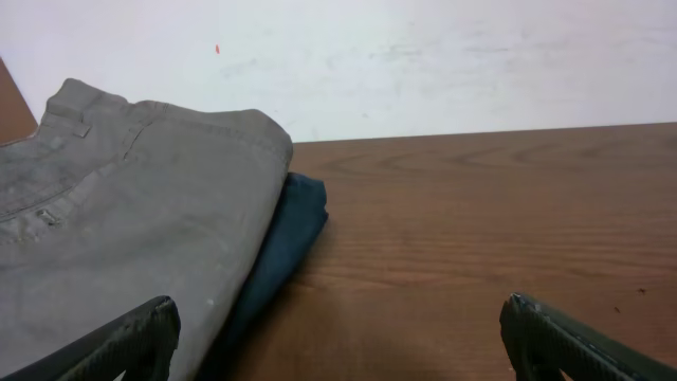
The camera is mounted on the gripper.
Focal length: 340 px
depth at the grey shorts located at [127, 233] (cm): 21.6
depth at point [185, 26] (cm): 52.0
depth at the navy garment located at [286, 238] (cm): 27.3
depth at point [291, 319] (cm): 29.6
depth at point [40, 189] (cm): 24.1
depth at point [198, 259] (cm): 21.1
